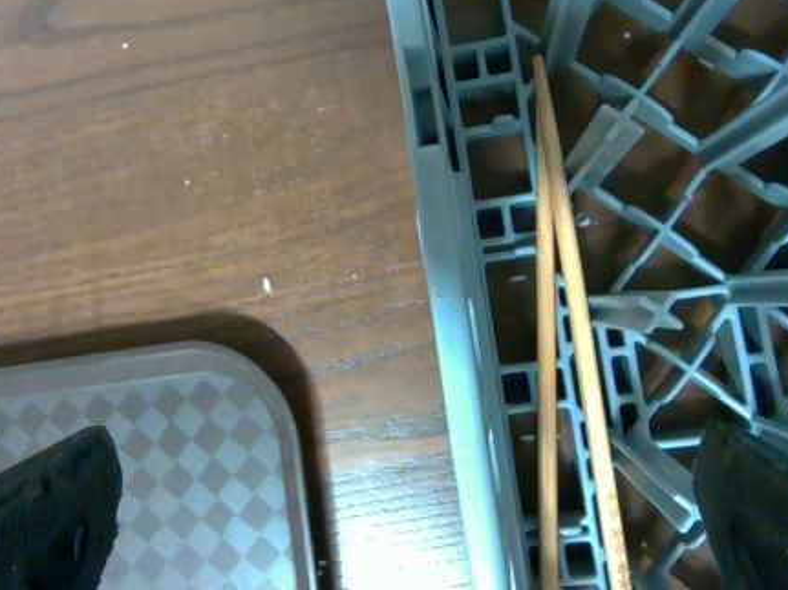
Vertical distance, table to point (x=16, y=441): 0.000 m.
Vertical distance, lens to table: 0.261 m.
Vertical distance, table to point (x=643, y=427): 0.022 m.
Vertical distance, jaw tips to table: 0.165 m.
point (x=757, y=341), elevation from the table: 0.017 m.
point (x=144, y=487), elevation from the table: 0.000 m.
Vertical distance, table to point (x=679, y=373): 0.021 m.
